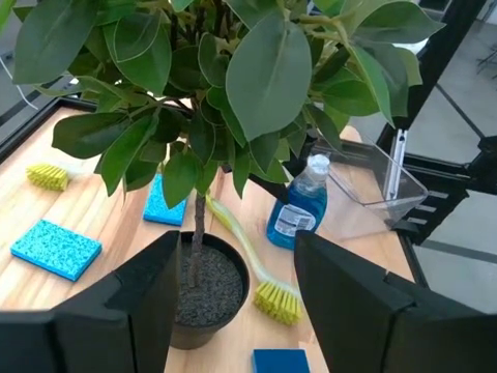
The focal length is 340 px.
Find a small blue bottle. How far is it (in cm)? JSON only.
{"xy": [295, 217], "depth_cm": 49.7}
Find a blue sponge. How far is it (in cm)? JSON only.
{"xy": [56, 249], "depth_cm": 45.8}
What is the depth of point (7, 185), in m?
0.555
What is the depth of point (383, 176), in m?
0.665
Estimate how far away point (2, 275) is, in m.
0.434
